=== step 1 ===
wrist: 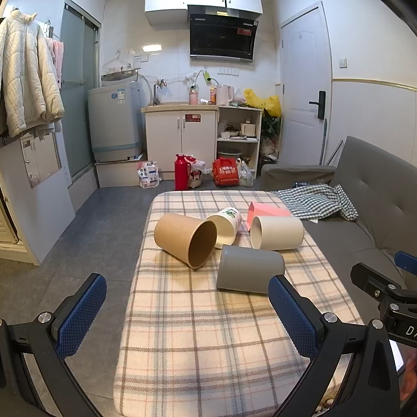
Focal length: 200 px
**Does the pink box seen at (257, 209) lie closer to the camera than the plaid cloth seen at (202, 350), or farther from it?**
Farther

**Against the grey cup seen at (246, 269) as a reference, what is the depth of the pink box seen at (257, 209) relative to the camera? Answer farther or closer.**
Farther

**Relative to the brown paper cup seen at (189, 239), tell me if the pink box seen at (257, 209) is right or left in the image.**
Right

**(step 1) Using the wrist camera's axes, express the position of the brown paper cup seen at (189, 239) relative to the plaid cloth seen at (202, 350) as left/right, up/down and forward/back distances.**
1.6 cm to the left, 14.2 cm up, 8.7 cm forward

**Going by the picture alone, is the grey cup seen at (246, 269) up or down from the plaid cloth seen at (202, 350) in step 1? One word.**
Up

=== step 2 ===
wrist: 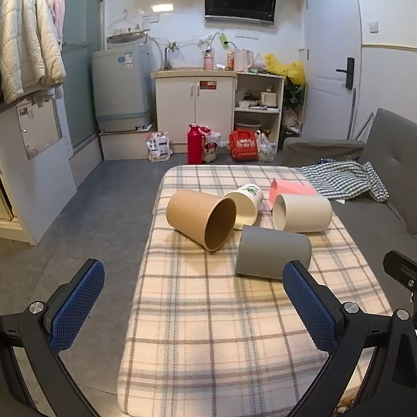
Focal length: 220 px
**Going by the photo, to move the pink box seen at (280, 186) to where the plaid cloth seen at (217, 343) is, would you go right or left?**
Left

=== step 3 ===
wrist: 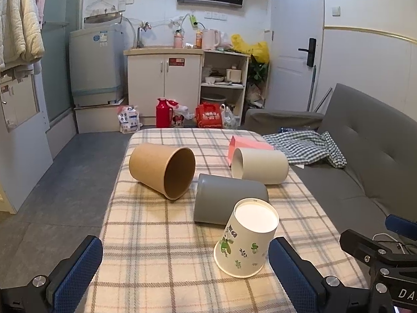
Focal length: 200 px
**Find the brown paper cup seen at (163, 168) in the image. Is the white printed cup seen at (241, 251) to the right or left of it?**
Right

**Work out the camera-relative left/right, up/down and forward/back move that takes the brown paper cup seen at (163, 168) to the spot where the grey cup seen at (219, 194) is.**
7.5 cm to the right, 3.7 cm down, 3.5 cm back

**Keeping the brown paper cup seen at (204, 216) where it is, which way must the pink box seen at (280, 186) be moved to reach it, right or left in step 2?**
Left

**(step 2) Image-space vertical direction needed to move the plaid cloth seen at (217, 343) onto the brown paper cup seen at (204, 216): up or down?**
Up

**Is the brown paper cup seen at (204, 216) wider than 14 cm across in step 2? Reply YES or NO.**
NO

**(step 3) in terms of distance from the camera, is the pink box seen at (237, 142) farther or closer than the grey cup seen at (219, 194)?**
Farther

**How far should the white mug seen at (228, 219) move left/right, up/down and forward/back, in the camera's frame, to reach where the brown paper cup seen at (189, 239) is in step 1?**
7.4 cm to the left, 3.2 cm down, 6.1 cm back

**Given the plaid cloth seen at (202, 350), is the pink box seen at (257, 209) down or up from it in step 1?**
Up

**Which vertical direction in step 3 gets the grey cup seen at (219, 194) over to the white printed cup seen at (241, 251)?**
Down

